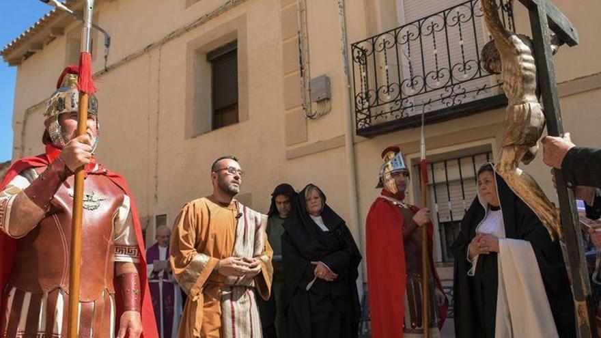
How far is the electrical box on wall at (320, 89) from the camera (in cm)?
637.9
